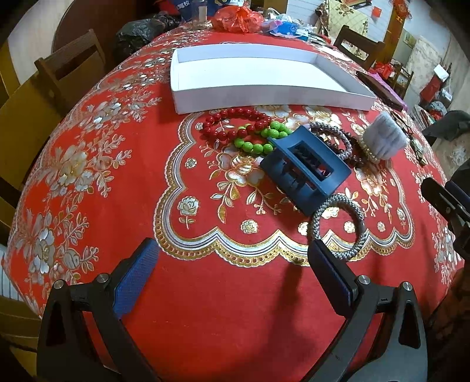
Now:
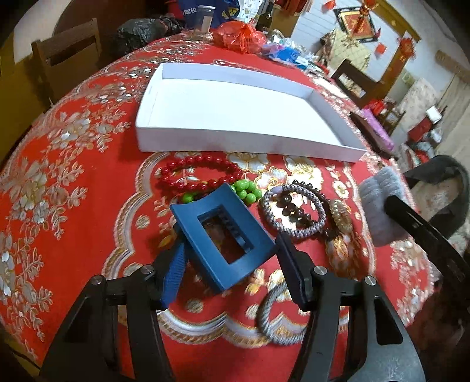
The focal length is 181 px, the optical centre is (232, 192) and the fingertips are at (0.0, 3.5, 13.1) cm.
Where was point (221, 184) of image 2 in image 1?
[259, 127]
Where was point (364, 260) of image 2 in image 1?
[393, 189]
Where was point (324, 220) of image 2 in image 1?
[351, 149]
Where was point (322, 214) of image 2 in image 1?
[348, 145]
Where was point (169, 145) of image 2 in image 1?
[203, 105]
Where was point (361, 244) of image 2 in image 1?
[388, 175]
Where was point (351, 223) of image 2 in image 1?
[374, 155]
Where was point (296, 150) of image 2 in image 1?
[315, 100]
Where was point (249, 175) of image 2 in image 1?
[277, 120]
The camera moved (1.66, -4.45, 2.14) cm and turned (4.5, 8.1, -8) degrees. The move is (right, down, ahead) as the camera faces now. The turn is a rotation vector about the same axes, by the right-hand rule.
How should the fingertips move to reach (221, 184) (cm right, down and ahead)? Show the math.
In image 1: (259, 127)
Lens distortion: too large to triangulate
Depth ~ 16.2 cm
Right of the camera = (x - centre x) * depth / focal length = (221 - 232) * 16.2 / 181 = -1.0 cm
Down from the camera = (y - centre y) * depth / focal length = (184 - 192) * 16.2 / 181 = -0.7 cm
From the fingertips = (right, down, depth) - fingertips = (-1.0, -0.7, 16.2) - (0.0, 3.5, 13.1) = (-1.0, -4.2, 3.1) cm
Between the fingers? no
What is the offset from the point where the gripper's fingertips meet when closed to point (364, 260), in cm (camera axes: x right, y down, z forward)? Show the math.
In image 1: (393, 189)
Lens distortion: too large to triangulate
Depth ~ 16.0 cm
Right of the camera ~ 15.6 cm
Down from the camera ~ 8.0 cm
From the fingertips = (right, down, depth) - fingertips = (15.6, 8.0, 16.0) - (0.0, 3.5, 13.1) = (15.6, 4.5, 2.9) cm
Between the fingers? no
